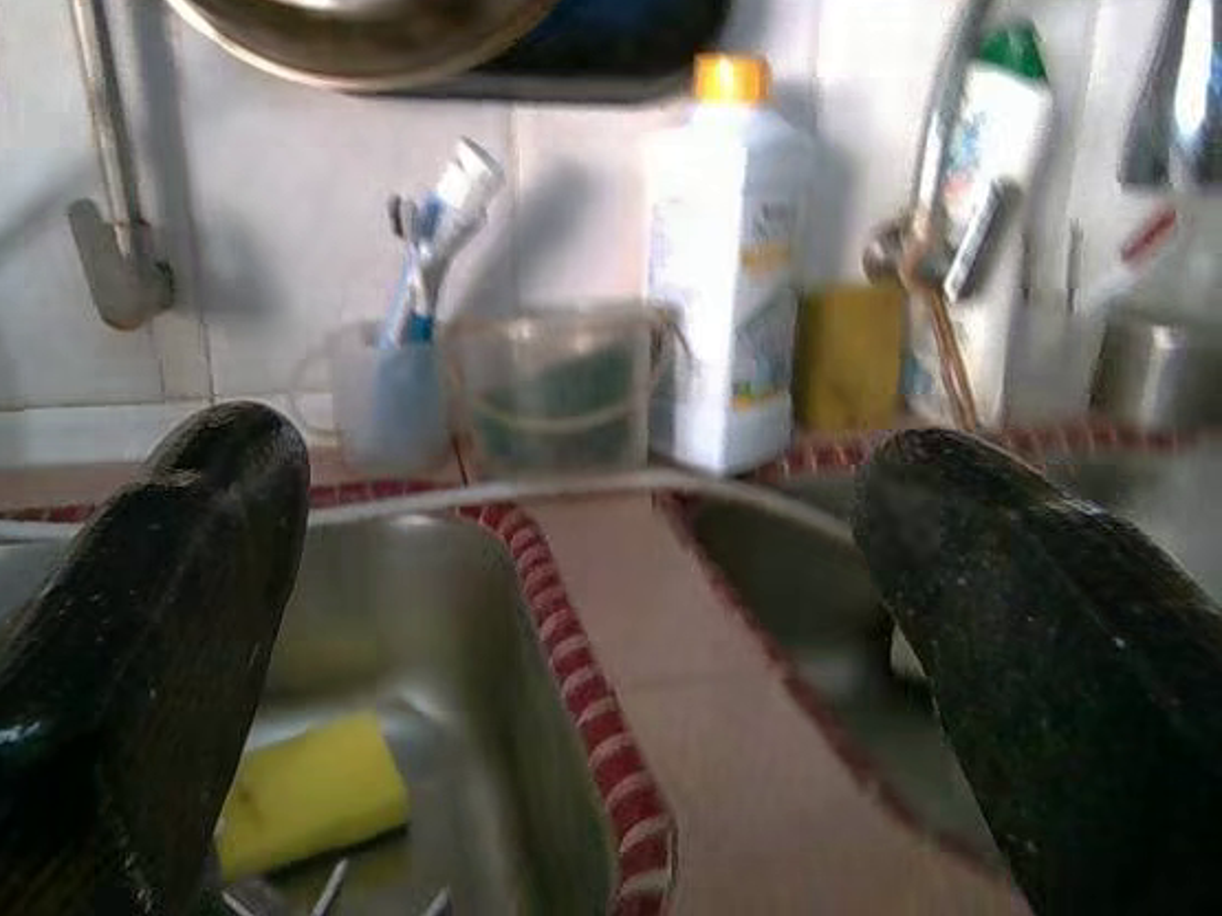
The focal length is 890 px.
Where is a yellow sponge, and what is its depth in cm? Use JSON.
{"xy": [313, 791], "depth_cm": 45.9}
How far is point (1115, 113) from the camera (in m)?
0.589
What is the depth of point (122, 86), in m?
0.483
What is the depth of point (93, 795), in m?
0.057
